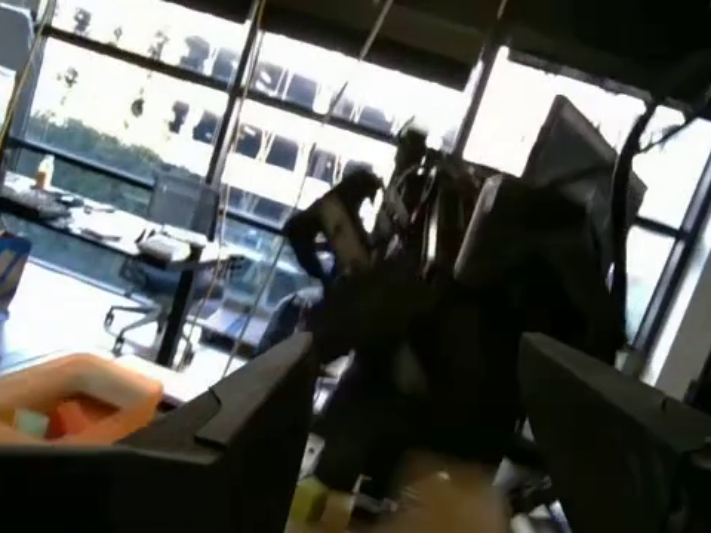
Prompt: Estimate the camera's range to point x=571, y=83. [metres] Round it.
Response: Approx. 2.8 metres.

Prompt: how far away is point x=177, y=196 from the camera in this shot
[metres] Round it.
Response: Approx. 3.2 metres.

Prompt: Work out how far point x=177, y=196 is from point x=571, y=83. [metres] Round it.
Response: Approx. 2.6 metres.

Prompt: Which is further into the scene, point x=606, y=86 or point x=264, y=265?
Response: Point x=264, y=265.

